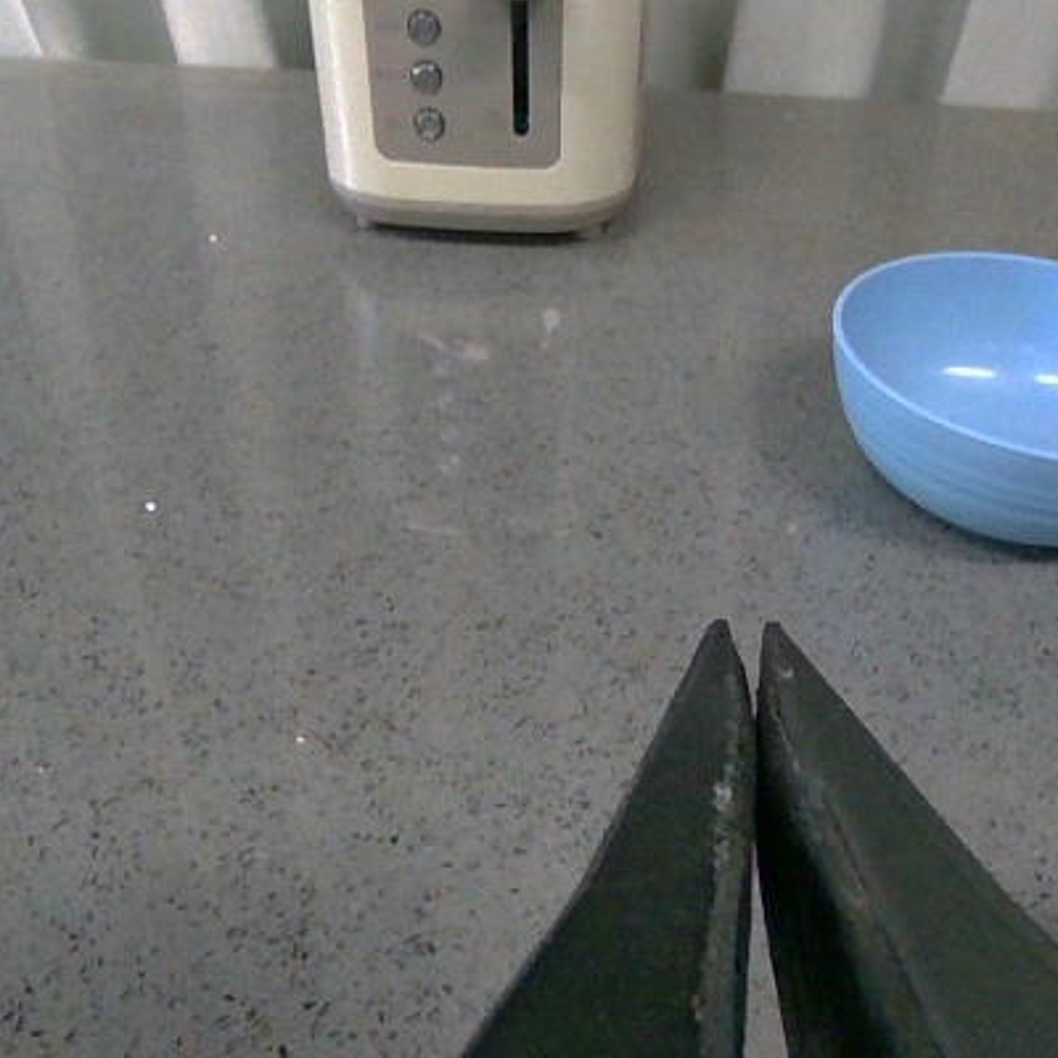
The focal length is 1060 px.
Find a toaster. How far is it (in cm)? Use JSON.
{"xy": [472, 11], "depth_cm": 44.8}
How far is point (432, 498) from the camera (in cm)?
35.3
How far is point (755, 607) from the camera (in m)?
0.32
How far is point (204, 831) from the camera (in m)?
0.24
